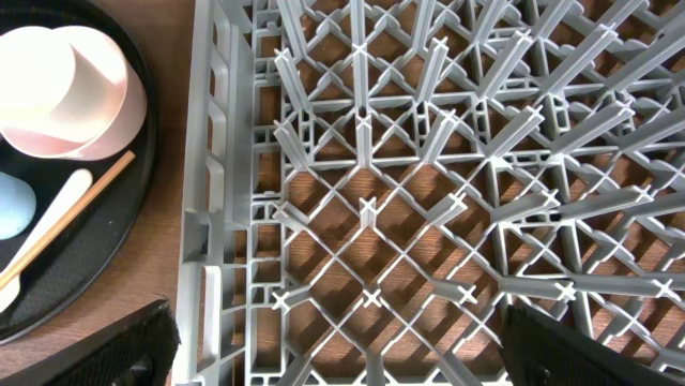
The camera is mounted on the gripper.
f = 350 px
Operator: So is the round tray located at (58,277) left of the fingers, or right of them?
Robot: left
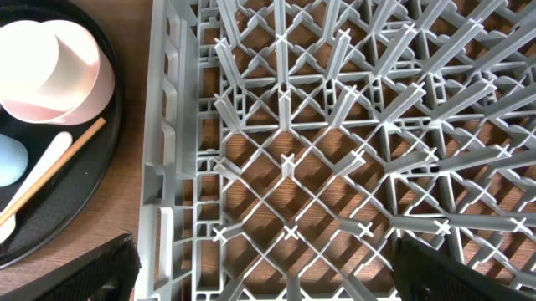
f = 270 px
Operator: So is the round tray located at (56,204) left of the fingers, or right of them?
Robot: left
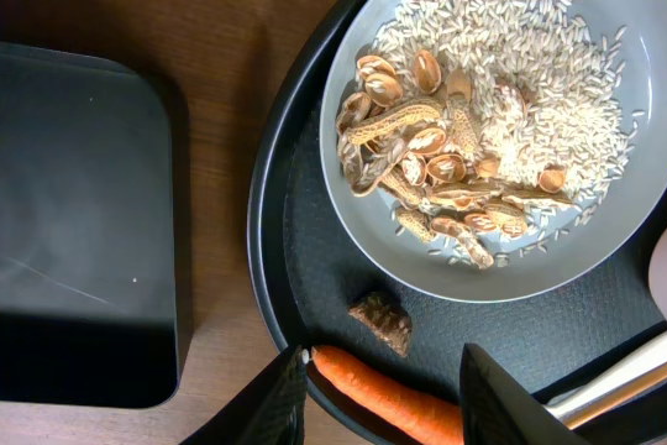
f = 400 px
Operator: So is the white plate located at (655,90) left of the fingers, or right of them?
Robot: right
